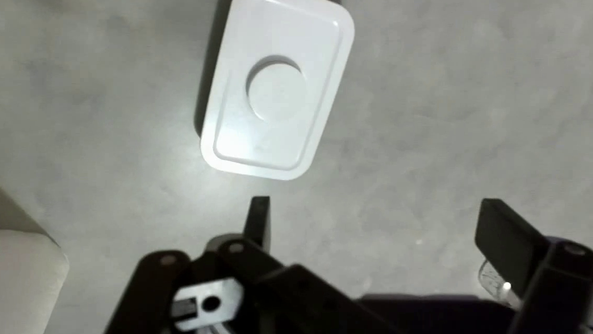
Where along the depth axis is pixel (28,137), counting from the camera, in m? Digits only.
0.319

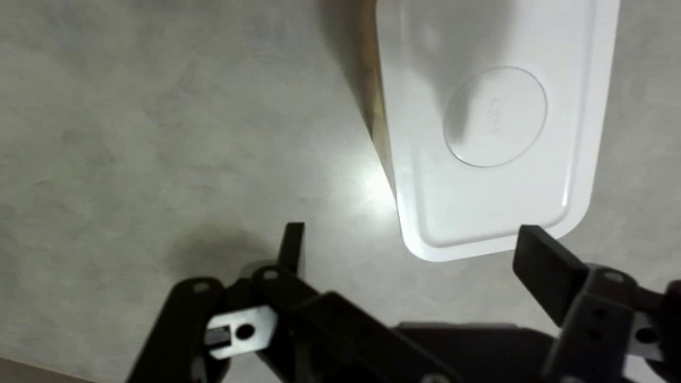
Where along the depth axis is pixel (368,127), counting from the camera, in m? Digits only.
0.357

